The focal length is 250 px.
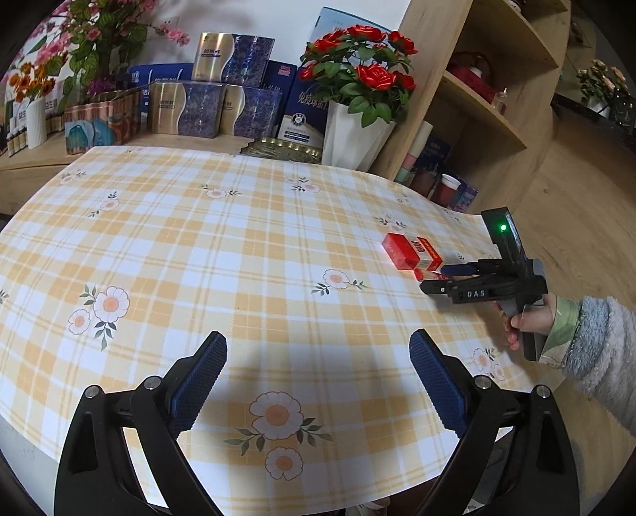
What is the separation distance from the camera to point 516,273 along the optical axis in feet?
0.69

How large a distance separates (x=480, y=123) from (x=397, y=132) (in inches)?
19.44

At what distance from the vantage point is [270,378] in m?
0.17

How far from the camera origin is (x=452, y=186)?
2.124 feet

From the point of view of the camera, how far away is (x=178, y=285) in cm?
20.5

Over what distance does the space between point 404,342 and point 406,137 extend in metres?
0.49

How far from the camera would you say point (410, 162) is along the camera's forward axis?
0.59 metres

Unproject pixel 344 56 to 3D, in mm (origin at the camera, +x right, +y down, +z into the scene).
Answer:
(63, -456, 391)

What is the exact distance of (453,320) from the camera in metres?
0.29

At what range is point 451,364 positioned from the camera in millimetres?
80

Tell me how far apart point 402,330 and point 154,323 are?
0.25 m

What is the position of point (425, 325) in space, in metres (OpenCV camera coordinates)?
(0.133, 0.075, 0.271)

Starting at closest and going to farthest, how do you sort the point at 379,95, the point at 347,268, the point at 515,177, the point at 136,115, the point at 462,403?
the point at 462,403
the point at 347,268
the point at 379,95
the point at 136,115
the point at 515,177

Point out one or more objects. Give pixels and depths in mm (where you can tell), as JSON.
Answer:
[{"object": "table stand boxes", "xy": [223, 106], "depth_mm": 575}, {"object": "fluffy grey sleeve", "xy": [604, 349]}, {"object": "pack", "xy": [411, 251], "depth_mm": 341}, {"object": "wooden shelf", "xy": [477, 101], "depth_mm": 422}, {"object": "checked tablecloth", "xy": [247, 246], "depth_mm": 275}]

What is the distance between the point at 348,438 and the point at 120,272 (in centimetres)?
25.7

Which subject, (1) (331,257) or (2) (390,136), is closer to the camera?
(1) (331,257)

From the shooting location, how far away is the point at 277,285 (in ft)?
0.81
